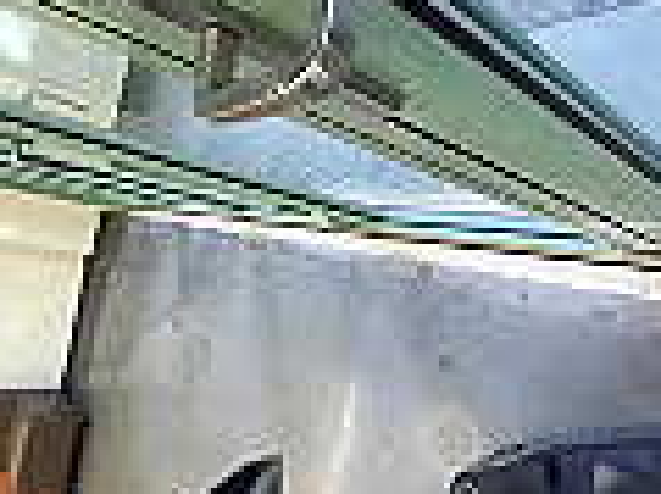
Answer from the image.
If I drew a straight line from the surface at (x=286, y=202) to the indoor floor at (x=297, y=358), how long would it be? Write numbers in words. seventy-seven centimetres
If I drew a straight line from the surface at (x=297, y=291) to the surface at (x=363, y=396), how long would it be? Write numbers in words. fifty-six centimetres
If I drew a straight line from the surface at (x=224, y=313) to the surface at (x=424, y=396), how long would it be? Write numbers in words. one hundred thirty centimetres
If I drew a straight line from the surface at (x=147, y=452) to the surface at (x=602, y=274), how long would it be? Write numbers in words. two hundred sixty-four centimetres
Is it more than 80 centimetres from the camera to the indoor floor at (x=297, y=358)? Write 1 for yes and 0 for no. 1
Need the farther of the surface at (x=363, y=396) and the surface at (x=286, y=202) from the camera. the surface at (x=363, y=396)
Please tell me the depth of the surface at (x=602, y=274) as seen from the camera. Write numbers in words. one hundred nine centimetres
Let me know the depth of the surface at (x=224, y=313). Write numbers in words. two hundred forty-six centimetres
